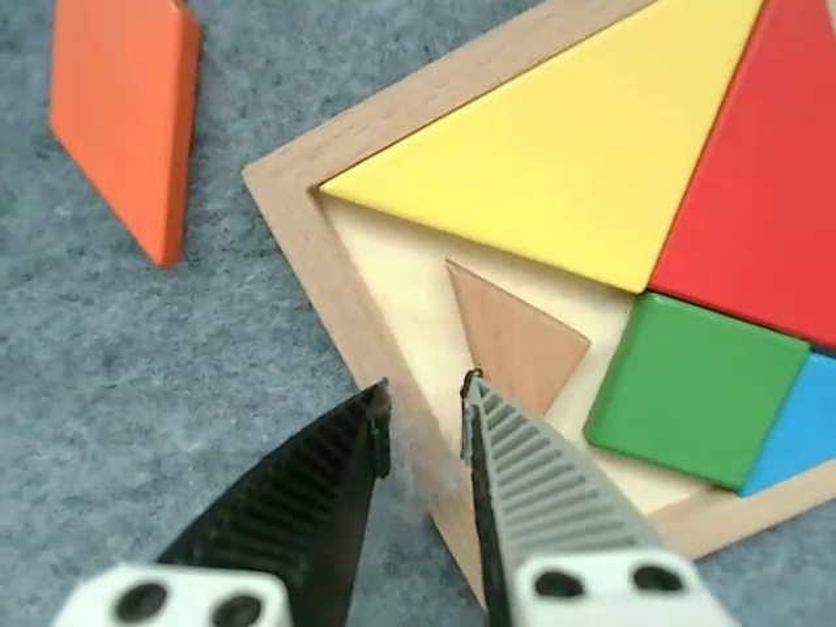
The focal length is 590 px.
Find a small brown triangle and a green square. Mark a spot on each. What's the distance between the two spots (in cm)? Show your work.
Small brown triangle: at (516, 340), depth ~ 12.6 cm
Green square: at (691, 384), depth ~ 12.4 cm
Difference in the image plane ~ 3.7 cm
Depth difference = 12.6 - 12.4 = 0.2 cm
Total distance = sqrt(difference in the image plane**2 + depth difference**2) = sqrt(3.7**2 + 0.2**2) = 3.7 cm
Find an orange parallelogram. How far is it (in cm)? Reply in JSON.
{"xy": [126, 103], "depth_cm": 11.4}
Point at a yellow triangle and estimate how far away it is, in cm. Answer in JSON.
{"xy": [575, 144], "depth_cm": 11.4}
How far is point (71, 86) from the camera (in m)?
0.11
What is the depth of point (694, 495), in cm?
13.6
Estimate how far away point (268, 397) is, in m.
0.14
